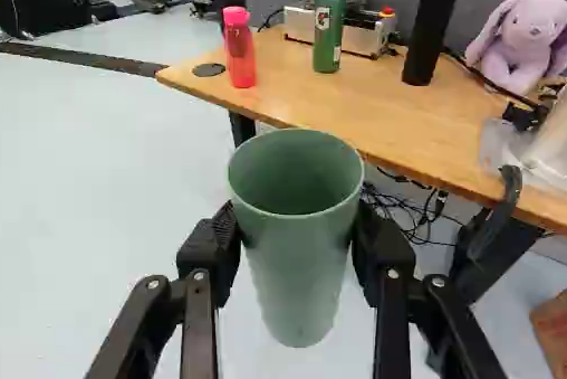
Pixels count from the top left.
Suppose the black bottle at (433, 19) gets towed away from the plush rabbit. Which side of the black bottle at (433, 19) is at the back, left or right? right
If you traced a finger across the picture starting from its left side, would it hit the plush rabbit after the black bottle at (433, 19)? yes
